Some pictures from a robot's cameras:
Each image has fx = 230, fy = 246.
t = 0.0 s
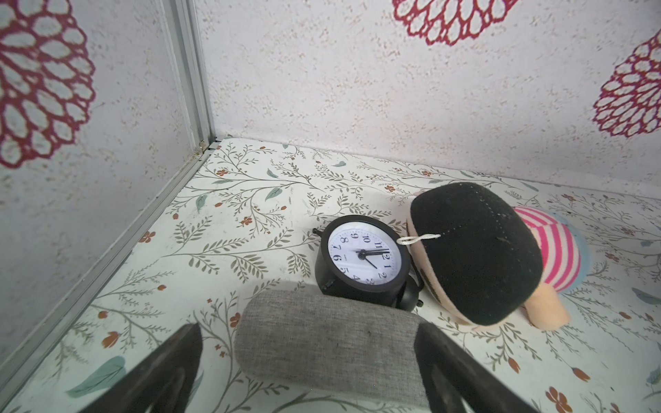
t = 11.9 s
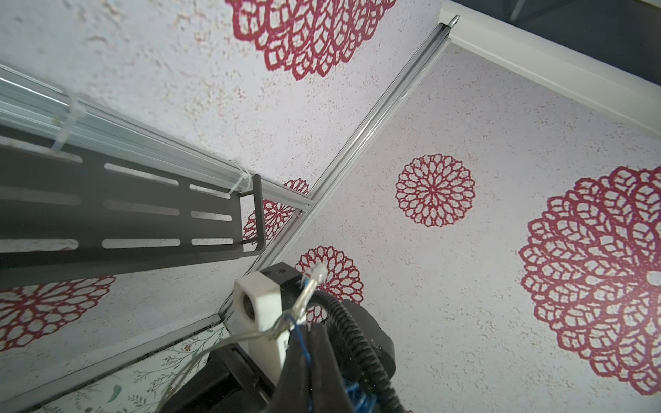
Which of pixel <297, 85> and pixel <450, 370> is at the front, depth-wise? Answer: pixel <297, 85>
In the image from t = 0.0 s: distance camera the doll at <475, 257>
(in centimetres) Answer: 18.1
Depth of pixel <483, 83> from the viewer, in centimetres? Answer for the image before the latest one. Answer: 38.1
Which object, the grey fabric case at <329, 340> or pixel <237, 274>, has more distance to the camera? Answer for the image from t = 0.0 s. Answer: pixel <237, 274>
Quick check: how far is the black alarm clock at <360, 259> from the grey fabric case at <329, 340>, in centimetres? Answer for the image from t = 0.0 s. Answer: 7.4
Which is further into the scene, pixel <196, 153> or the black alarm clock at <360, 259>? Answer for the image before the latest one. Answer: pixel <196, 153>
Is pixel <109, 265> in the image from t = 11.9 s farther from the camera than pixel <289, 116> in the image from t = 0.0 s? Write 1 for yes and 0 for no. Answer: 0
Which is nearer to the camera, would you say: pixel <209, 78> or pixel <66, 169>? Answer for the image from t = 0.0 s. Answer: pixel <66, 169>
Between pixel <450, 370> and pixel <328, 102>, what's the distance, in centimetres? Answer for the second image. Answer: 59.7
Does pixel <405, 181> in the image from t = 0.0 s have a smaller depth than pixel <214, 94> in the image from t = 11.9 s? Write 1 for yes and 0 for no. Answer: 0
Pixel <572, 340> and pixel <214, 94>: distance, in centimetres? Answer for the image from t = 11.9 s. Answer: 73.3
